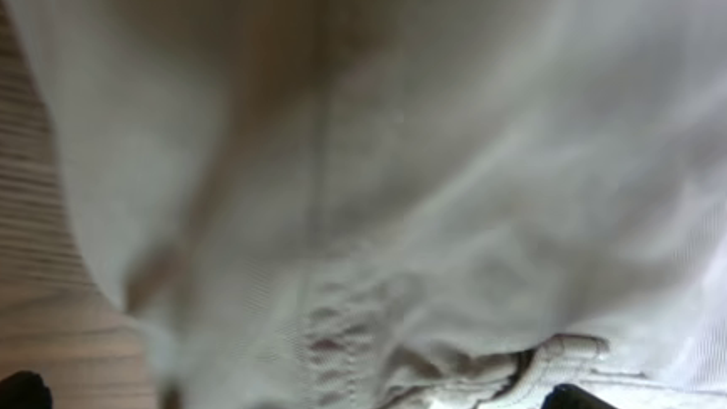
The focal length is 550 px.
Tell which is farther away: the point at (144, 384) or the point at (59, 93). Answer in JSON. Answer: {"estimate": "point at (144, 384)"}
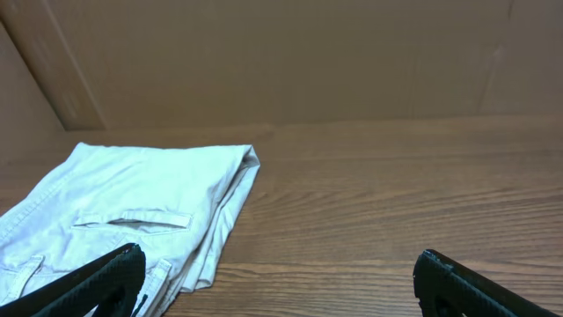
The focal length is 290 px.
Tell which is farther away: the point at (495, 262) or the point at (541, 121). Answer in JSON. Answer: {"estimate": "point at (541, 121)"}
